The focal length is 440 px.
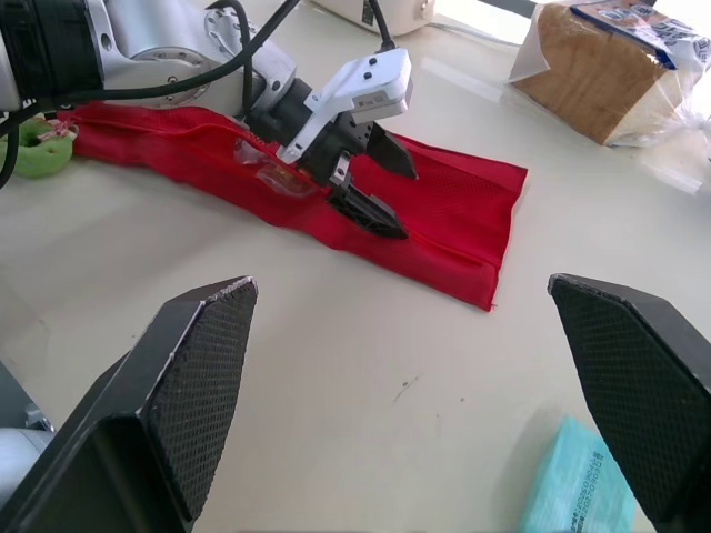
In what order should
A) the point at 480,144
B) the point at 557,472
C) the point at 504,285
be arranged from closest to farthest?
1. the point at 557,472
2. the point at 504,285
3. the point at 480,144

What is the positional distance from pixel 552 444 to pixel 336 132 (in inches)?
9.70

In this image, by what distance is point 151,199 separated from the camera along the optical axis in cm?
36.3

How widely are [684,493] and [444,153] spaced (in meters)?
0.419

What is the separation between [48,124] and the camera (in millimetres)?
381

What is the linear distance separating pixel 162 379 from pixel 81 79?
0.812 ft

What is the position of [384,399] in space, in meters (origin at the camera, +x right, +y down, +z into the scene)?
(0.018, 0.084, 0.275)

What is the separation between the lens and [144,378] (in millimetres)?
60

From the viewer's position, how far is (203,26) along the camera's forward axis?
0.874 ft

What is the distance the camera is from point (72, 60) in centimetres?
23.3

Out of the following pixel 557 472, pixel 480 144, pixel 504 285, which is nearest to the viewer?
pixel 557 472

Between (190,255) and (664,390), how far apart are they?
31.7cm

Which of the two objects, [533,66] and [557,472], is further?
[533,66]

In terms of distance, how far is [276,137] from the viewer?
318 millimetres

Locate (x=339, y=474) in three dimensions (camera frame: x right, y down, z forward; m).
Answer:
(-0.010, 0.117, 0.243)

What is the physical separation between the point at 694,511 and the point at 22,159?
0.451 metres

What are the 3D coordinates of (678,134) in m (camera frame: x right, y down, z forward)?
(0.385, -0.157, 0.517)

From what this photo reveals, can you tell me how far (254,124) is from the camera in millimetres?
310

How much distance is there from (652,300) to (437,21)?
28.66 inches

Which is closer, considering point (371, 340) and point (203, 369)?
point (203, 369)

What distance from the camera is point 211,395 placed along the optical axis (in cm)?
7.4

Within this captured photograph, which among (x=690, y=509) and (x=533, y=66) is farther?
(x=533, y=66)

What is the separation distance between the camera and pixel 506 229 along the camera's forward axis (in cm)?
38.8
